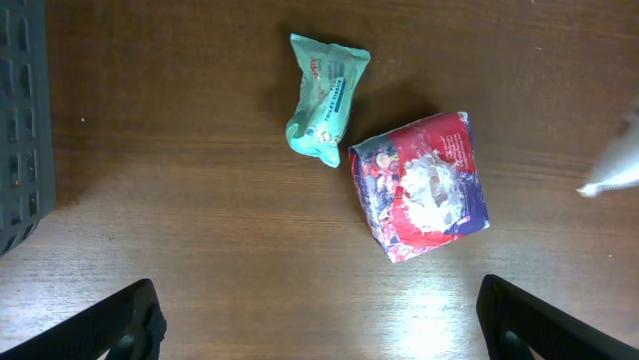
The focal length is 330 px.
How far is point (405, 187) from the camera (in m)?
0.33
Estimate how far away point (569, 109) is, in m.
0.40
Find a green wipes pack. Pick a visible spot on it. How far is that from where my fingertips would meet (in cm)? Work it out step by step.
Where the fingertips would meet: at (316, 295), depth: about 9.5 cm
Green wipes pack: at (331, 63), depth: about 31.3 cm
Forward = object depth - fingertip depth = 31.3 - 9.5 = 21.8 cm
Right of the fingertips: about 1.2 cm
Down from the fingertips: about -14.7 cm
Straight-line distance = sqrt(forward^2 + right^2 + down^2) = sqrt(21.8^2 + 1.2^2 + (-14.7)^2) = 26.3 cm
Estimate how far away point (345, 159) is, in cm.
37.2
